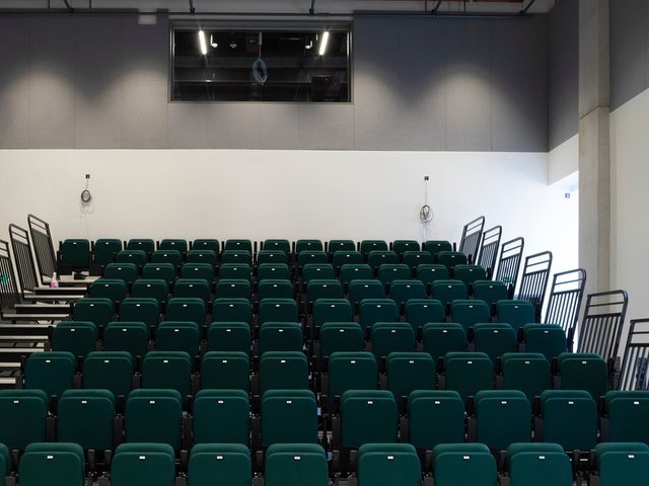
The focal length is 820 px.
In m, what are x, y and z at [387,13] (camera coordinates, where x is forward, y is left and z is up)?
(14.10, -1.06, 3.88)

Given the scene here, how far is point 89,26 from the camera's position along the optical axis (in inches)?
537

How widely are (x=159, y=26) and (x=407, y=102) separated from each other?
4365mm

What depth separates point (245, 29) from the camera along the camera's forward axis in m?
14.0

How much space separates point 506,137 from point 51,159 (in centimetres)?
763

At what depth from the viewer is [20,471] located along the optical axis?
17.0 feet

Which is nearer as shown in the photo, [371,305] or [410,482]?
[410,482]

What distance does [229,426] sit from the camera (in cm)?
596

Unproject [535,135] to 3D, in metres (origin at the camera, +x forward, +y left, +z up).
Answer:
(14.16, -3.53, 1.81)

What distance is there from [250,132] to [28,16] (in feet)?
13.9

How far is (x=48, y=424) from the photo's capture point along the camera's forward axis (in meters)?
5.99

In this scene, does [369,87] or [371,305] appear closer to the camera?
[371,305]

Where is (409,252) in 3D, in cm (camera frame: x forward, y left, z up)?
(1197, -121, -14)

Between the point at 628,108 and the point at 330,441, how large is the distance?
22.6 ft

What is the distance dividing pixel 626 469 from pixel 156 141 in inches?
387

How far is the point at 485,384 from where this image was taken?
7.02 m

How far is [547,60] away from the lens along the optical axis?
565 inches

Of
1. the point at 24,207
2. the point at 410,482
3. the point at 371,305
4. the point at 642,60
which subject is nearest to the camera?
the point at 410,482

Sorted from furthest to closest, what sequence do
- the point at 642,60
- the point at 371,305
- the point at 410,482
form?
the point at 642,60, the point at 371,305, the point at 410,482

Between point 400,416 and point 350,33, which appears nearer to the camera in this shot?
point 400,416

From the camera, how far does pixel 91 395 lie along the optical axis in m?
6.06

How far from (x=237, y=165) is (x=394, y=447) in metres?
8.74

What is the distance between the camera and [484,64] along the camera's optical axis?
14.3 m
